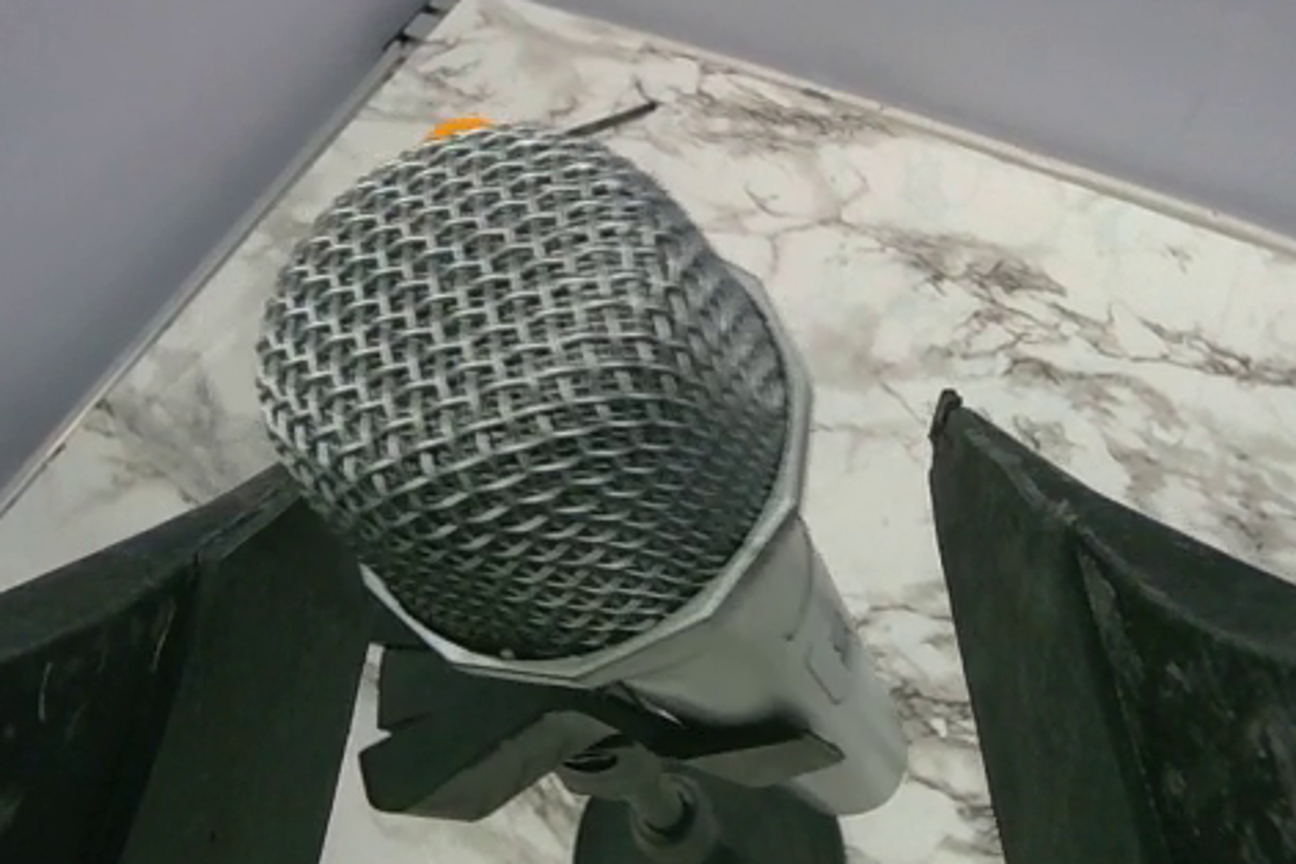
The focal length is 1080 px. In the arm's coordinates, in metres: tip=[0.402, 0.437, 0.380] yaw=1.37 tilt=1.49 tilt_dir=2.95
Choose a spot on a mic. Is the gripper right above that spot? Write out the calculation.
Mic: at (529, 397)
Where the gripper would land: (763, 845)
Error right in the picture ≈ -0.002 m
Error up in the picture ≈ -0.029 m (measured in the arm's xy plane; from this camera angle, the point appears above the landing spot)
Picture right, in the arm's axes = (cos(yaw), sin(yaw)) = (cos(1.37), sin(1.37)) = (0.199, 0.980)
Picture up, in the arm's axes = (-sin(yaw), cos(yaw)) = (-0.980, 0.199)
Move = error right · picture right + error up · picture up = -0.002 · (0.199, 0.980) + (-0.029) · (-0.980, 0.199) = (0.028, -0.008) m
Goal = tip + move = (0.402, 0.437) + (0.028, -0.008) = (0.430, 0.429) m
Distance to move = √(0.028² + (-0.008)²) = 0.029 m
Lined up (within 0.02 m)? 0.029 ≥ 0.02, so no
